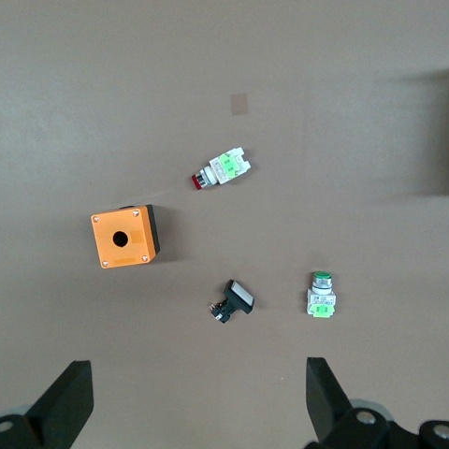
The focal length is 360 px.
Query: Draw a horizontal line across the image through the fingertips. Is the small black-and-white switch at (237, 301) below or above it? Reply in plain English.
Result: The small black-and-white switch at (237, 301) appears above the fingertips in the image.
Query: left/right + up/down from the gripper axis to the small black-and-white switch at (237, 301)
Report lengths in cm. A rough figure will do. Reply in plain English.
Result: In the gripper's own frame, pointing the fingers straight at the small black-and-white switch at (237, 301) calls for a shift of 3 cm right and 8 cm down.
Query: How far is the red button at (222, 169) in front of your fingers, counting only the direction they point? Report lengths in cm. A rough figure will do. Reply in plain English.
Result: The gripper's remaining advance to be level with the red button at (222, 169) is 35 cm.
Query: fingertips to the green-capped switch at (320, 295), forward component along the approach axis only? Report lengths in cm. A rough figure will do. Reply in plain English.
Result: The green-capped switch at (320, 295) lies ahead of the gripper tips, along the gripper axis, by 36 cm.
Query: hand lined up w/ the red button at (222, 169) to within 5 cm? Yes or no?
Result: no
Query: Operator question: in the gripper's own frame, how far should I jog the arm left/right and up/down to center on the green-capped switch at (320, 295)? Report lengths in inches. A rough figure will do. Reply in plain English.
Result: To center the green-capped switch at (320, 295) on the tool axis, the gripper moves 6 in right and 3 in down.
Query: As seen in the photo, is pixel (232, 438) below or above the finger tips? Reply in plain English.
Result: Pixel (232, 438) appears below the finger tips in the photo.
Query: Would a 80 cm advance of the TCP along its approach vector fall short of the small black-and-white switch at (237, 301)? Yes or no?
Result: no
